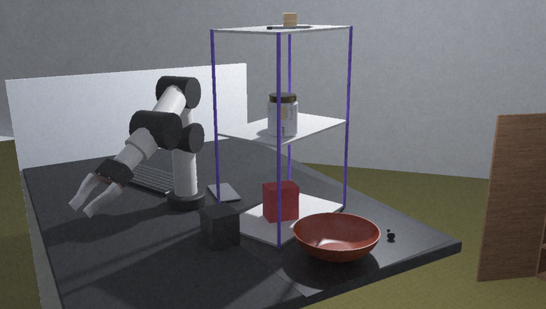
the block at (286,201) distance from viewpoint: 4.2 feet
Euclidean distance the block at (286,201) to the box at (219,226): 0.7 feet
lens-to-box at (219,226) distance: 3.7 feet
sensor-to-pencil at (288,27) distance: 3.7 feet
